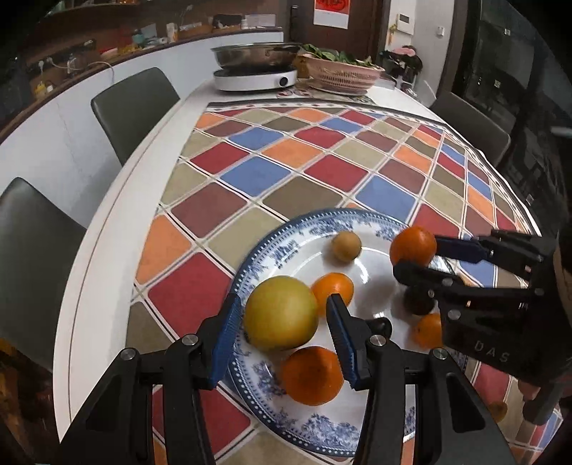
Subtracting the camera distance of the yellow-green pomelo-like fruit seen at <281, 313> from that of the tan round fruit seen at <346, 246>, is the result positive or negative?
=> positive
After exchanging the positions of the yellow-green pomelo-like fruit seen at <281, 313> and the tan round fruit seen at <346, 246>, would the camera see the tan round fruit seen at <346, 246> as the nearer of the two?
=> yes
